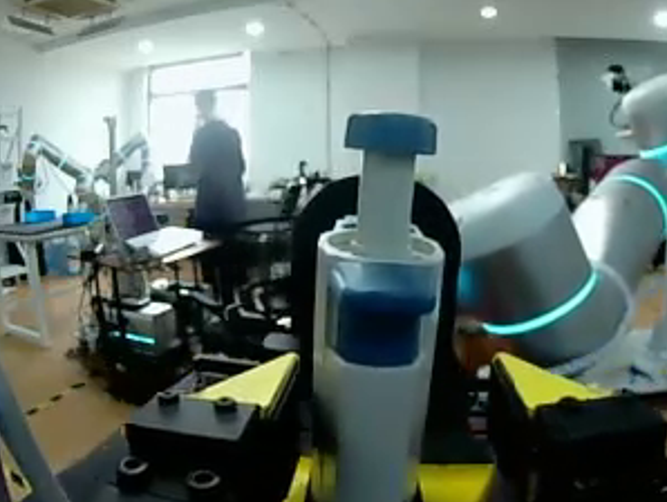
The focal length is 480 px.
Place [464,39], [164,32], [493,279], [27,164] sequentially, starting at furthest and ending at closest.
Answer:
[464,39]
[164,32]
[27,164]
[493,279]

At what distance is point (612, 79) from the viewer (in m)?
1.849

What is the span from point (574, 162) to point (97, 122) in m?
5.759

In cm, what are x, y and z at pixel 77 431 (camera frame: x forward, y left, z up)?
(181.5, 116.4, -84.1)

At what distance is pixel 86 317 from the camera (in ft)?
9.542

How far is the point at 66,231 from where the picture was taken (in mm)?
2787

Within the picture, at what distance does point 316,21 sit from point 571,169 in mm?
3219

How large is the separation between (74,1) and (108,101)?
234.4cm

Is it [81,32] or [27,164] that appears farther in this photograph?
[81,32]

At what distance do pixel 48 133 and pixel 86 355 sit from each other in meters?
3.177

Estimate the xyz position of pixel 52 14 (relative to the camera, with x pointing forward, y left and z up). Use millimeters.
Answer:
(3451, 2703, 2030)

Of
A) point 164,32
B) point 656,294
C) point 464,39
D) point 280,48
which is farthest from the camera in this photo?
point 280,48

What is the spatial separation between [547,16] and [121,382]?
183.66 inches

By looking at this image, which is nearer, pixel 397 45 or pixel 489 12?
pixel 489 12

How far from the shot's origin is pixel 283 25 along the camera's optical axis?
443.3 cm

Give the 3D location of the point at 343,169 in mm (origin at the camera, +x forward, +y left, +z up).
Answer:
(5349, -111, 924)

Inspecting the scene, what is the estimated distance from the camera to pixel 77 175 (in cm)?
252.3

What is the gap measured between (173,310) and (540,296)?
8.741ft

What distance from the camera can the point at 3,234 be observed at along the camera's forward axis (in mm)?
2577

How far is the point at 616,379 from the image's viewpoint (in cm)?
186.9

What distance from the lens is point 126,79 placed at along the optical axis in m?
5.728

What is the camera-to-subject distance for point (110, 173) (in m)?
2.979

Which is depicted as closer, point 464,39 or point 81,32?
point 81,32
